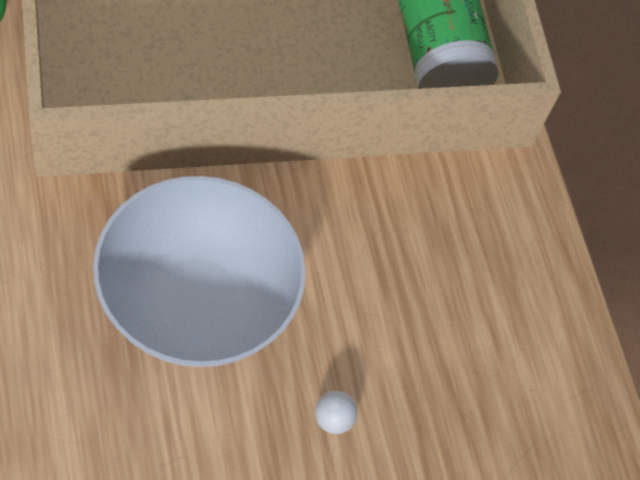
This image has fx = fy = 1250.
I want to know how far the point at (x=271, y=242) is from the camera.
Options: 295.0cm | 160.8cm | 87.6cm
87.6cm

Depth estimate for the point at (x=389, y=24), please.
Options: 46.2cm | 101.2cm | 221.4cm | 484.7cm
101.2cm

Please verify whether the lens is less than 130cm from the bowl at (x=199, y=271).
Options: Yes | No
Yes

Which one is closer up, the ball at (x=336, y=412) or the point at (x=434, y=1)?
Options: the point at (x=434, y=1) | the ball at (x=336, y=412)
the ball at (x=336, y=412)

